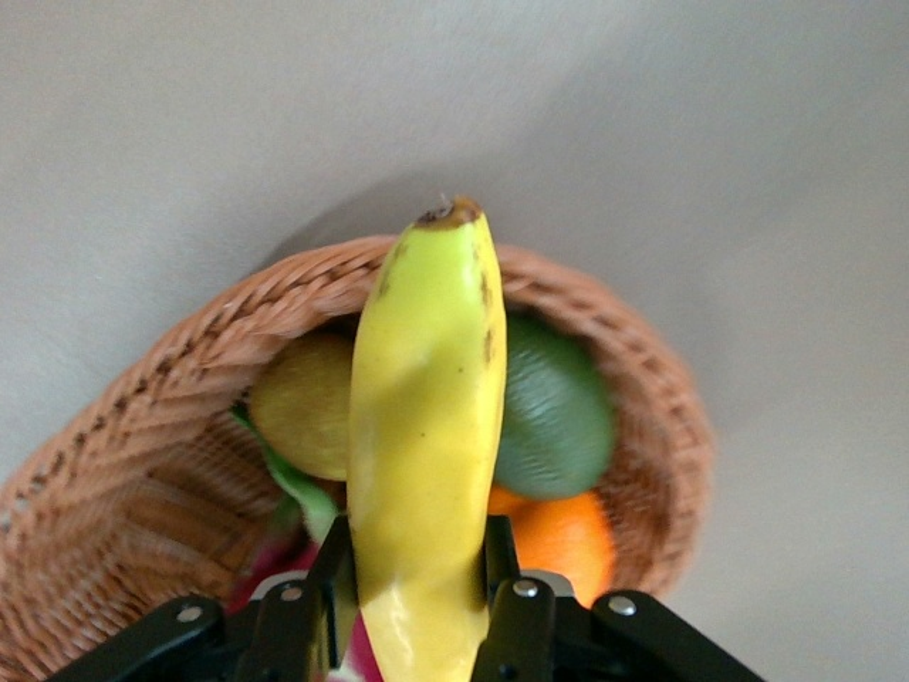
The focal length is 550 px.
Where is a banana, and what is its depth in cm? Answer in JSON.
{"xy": [428, 382], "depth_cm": 12.7}
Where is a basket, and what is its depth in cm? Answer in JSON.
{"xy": [144, 505], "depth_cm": 27.2}
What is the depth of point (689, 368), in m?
0.279
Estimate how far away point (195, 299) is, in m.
0.249
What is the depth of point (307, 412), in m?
0.210
